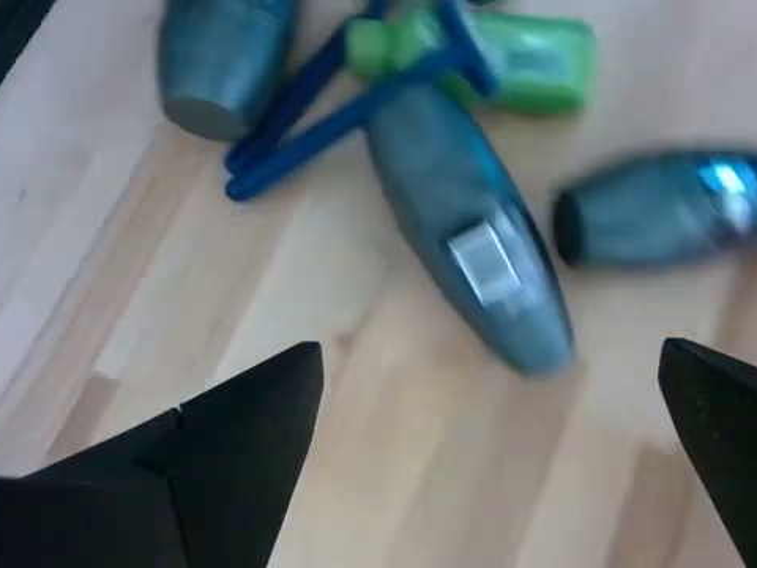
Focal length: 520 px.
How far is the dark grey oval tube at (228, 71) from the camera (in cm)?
17.7
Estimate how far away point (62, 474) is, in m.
0.056
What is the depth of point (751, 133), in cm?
22.3
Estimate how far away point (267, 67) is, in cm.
18.9
